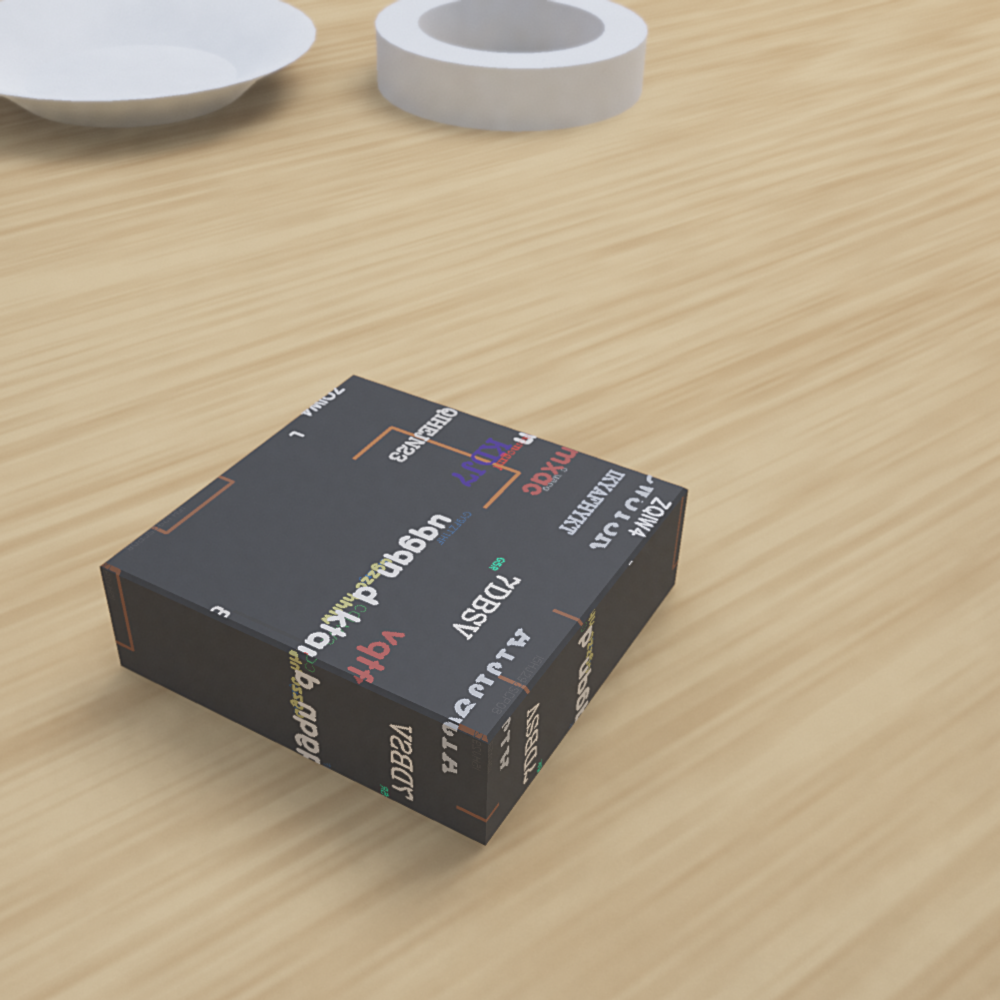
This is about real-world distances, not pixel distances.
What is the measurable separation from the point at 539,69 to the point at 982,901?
0.350 meters

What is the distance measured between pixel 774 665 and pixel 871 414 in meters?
0.102

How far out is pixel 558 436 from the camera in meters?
0.316

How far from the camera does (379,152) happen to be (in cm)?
46.1

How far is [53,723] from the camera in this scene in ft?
0.772

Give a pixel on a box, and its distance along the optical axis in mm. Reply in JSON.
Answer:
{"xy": [402, 595], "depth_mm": 226}

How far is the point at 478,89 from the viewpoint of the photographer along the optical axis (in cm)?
47.3

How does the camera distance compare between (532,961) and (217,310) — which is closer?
(532,961)

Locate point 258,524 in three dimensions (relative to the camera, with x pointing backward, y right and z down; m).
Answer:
(-0.241, -0.046, 0.005)

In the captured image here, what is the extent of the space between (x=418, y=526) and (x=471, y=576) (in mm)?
18

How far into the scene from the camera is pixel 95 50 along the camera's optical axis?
0.533 meters

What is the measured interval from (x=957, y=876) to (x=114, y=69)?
1.477ft

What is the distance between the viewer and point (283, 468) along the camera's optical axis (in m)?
0.256

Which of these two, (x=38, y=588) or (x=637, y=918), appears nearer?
(x=637, y=918)

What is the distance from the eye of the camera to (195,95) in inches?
17.90

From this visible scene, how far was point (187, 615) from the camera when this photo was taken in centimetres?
22.5

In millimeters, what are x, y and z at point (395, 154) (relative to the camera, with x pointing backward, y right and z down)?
(-460, -38, -126)

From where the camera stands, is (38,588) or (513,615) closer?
(513,615)
